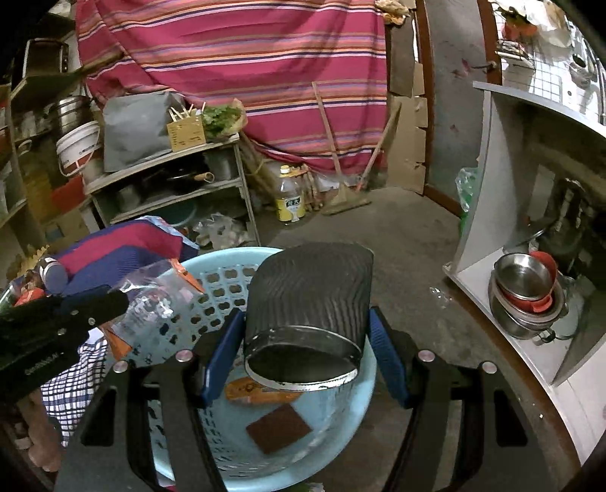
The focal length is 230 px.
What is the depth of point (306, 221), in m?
1.305
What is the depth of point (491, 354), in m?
0.535
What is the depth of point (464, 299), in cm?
75.1
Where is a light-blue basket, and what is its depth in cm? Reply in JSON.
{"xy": [232, 439], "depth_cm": 25.8}
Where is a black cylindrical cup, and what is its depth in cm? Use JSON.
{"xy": [310, 293], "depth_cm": 10.2}
